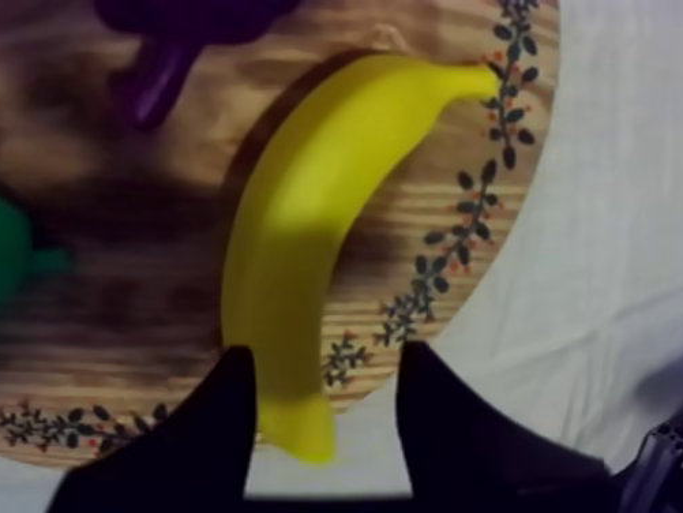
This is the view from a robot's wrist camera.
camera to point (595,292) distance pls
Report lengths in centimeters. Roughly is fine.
25
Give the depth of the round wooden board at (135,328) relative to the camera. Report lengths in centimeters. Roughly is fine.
18
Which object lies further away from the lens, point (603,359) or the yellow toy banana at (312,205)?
point (603,359)
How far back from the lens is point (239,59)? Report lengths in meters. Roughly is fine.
0.16
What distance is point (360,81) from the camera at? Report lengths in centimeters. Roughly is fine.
15
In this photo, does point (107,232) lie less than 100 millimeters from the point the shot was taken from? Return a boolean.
false
